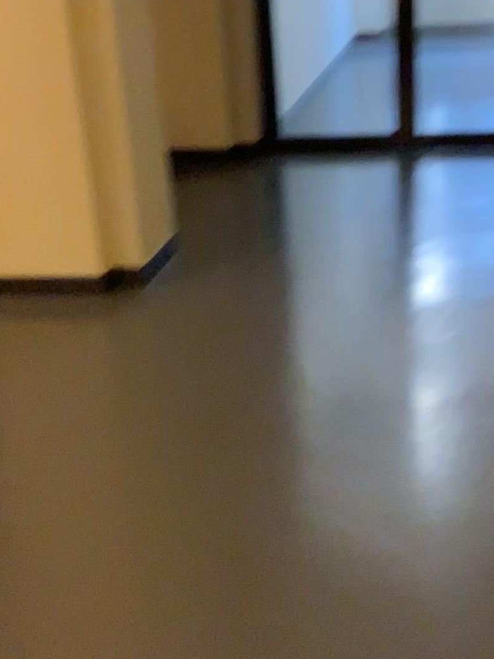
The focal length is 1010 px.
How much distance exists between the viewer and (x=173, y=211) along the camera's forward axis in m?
4.83

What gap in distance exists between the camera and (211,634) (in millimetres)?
2152

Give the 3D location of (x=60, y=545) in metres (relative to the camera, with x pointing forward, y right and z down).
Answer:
(2.54, -0.46, 0.53)

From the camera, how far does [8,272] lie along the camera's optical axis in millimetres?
4361

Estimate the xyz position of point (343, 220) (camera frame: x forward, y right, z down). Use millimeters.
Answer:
(4559, 436, -496)

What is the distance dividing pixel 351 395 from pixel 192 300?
1.08 m

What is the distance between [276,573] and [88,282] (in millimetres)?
2254

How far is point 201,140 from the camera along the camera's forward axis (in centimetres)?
448

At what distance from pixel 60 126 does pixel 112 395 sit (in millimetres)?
1358

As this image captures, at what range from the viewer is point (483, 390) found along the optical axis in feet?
10.1

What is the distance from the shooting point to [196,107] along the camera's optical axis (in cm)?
442

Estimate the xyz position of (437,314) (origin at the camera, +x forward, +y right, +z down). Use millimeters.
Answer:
(3641, 692, -54)

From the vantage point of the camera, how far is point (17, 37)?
158 inches

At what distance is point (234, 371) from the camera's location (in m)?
3.42

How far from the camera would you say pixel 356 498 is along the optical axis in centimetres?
258
